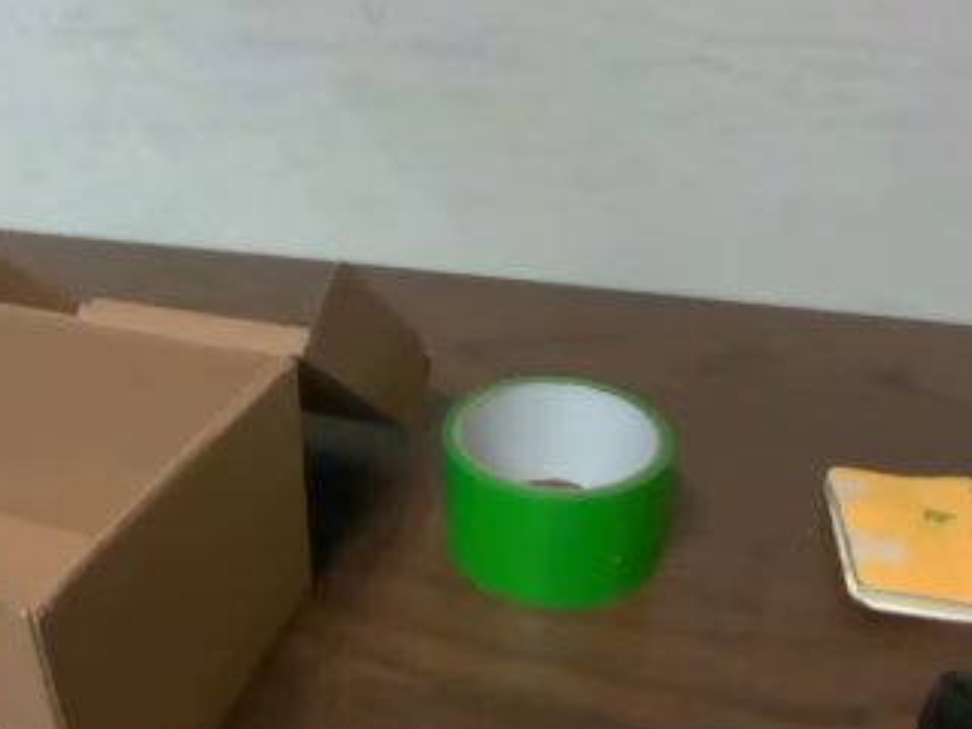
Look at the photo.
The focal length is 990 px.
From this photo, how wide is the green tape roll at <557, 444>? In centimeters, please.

8.1 cm

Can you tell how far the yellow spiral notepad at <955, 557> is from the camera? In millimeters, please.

360 mm

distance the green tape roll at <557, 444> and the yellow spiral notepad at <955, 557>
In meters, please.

0.156 m

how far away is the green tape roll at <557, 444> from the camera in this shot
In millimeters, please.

420 mm

